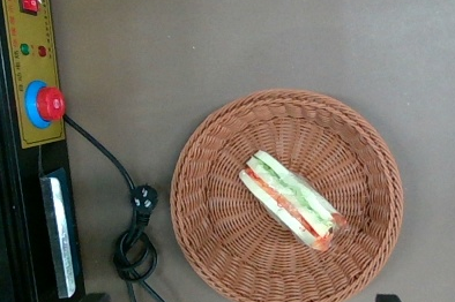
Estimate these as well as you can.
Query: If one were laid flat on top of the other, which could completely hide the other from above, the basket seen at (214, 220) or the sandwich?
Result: the basket
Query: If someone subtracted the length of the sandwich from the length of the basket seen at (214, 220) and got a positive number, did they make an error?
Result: no
